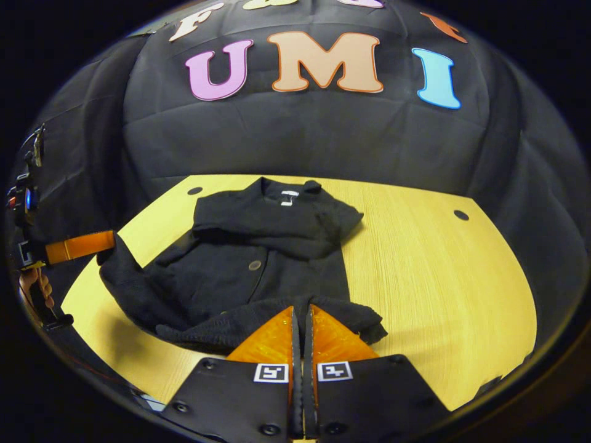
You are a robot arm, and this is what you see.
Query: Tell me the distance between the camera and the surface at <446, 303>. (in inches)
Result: 9
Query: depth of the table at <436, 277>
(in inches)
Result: 11
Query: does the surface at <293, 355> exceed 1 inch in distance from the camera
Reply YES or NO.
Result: YES
